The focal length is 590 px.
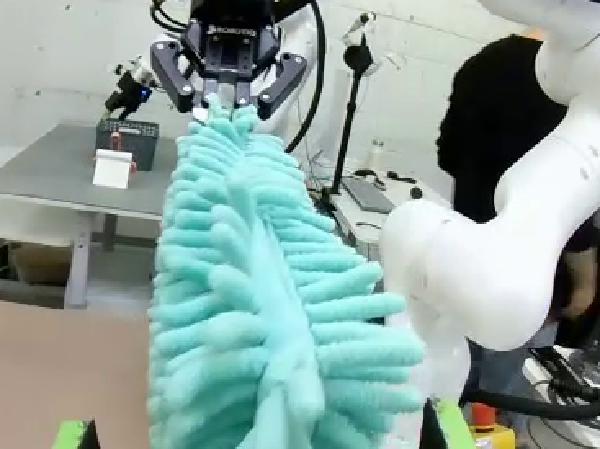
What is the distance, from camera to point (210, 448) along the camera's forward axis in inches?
5.35

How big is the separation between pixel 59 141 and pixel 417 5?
2.104m

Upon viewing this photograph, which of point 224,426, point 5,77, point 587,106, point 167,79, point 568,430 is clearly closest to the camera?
point 224,426

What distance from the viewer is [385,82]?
325.9 cm

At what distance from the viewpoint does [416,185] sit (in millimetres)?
2672

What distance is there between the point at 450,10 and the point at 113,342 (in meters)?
3.069

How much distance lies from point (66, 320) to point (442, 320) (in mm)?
492

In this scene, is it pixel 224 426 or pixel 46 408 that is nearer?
pixel 224 426

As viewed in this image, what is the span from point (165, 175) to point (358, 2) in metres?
1.741

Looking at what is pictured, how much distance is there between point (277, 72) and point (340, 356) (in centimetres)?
37.0

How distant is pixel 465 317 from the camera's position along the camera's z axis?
1.988 ft

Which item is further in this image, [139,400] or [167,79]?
[139,400]

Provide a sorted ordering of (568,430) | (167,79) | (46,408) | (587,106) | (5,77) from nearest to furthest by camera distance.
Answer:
(167,79), (46,408), (587,106), (568,430), (5,77)

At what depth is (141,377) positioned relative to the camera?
0.675 metres

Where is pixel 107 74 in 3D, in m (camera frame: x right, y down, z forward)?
(-1.032, -0.830, 3.038)

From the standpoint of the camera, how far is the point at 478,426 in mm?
832

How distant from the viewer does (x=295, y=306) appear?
158 millimetres

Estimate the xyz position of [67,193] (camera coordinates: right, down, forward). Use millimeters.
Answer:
(-652, -92, 1584)

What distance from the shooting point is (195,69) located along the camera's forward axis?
46.5cm

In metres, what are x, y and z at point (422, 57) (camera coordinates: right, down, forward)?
(0.718, -0.949, 3.271)

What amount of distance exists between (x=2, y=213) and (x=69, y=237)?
0.915 feet

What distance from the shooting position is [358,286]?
0.592ft
